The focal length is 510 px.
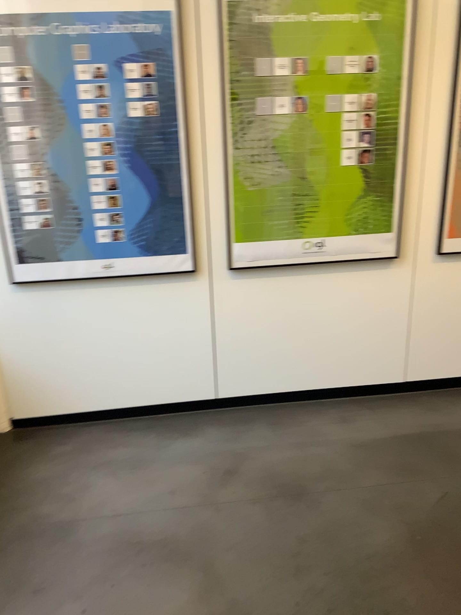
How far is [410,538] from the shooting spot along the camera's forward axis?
1997mm

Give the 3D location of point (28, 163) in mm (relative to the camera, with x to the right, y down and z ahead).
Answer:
(-946, -647, 2414)

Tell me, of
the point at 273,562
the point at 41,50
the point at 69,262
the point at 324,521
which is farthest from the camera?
the point at 69,262

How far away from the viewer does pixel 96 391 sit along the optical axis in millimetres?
2855

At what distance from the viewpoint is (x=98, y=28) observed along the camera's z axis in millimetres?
2266

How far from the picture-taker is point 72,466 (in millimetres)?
2510

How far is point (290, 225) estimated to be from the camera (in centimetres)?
265

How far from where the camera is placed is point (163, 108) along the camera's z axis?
2.40 m

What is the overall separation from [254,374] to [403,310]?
921mm

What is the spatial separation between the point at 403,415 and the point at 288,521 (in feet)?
3.46

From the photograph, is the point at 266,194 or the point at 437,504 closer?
the point at 437,504

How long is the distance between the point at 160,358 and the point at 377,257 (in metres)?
1.30

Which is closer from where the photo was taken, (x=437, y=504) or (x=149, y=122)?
(x=437, y=504)

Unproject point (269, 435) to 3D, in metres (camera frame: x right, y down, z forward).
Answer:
(0.21, 0.71, 2.71)

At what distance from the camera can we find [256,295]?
278 cm

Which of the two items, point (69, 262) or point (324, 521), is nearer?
point (324, 521)

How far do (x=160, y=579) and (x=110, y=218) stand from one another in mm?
1605

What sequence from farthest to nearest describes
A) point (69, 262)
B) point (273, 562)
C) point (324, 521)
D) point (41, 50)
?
point (69, 262), point (41, 50), point (324, 521), point (273, 562)

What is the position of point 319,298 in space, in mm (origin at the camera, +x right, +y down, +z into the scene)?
(495, -16, 2824)

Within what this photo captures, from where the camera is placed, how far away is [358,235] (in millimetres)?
2707

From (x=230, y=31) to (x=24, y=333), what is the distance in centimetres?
182

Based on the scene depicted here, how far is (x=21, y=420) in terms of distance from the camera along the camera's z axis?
285 centimetres

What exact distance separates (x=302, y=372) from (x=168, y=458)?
919 millimetres
